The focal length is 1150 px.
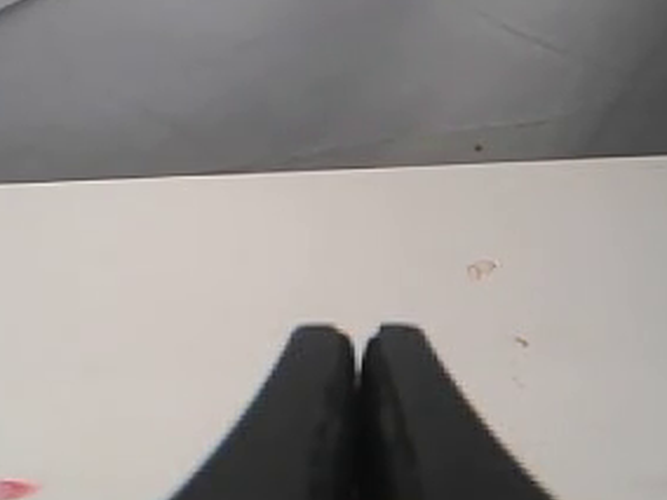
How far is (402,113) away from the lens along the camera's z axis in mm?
1002

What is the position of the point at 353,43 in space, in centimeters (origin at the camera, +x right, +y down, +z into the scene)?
(1.7, -17.5, 97.0)

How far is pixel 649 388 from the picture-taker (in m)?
0.50

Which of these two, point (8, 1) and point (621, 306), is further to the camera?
point (8, 1)

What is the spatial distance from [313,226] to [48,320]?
0.15m

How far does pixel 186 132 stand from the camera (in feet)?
3.32

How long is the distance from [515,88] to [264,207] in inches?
15.36

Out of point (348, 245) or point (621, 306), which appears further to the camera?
point (348, 245)

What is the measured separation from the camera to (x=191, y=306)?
583 millimetres

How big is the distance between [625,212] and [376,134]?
396mm

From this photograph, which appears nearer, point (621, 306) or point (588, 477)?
point (588, 477)

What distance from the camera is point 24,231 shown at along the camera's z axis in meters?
0.67

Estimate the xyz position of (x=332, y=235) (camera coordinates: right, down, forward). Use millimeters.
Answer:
(-1, -8, 640)

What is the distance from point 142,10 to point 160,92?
7.6 centimetres

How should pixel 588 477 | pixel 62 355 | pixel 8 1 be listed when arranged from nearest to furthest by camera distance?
pixel 588 477
pixel 62 355
pixel 8 1

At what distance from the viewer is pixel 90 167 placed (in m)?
1.03

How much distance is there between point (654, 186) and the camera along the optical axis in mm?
669

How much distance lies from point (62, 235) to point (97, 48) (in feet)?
1.17

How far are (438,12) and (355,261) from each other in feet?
1.34

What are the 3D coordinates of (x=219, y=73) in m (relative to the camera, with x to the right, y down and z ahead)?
(-0.098, -0.151, 0.983)

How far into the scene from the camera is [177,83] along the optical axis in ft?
3.24

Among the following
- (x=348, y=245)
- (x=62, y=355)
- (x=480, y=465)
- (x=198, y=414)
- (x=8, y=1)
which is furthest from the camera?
(x=8, y=1)

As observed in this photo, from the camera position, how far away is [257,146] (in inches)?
40.15
